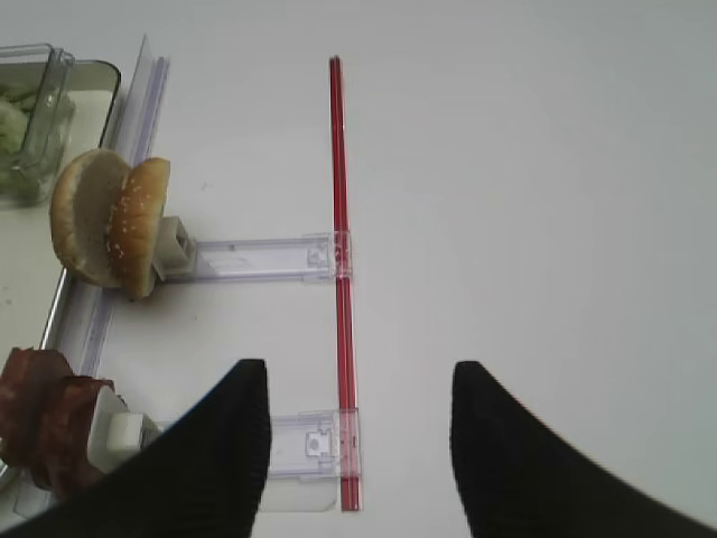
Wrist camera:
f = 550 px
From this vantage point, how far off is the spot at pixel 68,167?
The camera is separated from the spot at pixel 68,167 by 0.331 meters.

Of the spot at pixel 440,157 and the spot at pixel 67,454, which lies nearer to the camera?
Comparing the spot at pixel 440,157 with the spot at pixel 67,454, the nearer to the camera is the spot at pixel 67,454.

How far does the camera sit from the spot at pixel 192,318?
From the lens, the spot at pixel 192,318 is about 0.375 meters away.

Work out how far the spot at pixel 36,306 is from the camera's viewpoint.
The spot at pixel 36,306 sits 0.379 meters from the camera.

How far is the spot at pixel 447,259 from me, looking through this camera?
The spot at pixel 447,259 appears at a camera distance of 0.404 meters.

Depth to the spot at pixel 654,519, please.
The camera sees the spot at pixel 654,519 at a depth of 0.064 meters.

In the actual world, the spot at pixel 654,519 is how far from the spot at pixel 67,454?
The 3D distance between the spot at pixel 654,519 and the spot at pixel 67,454 comes to 0.276 meters.

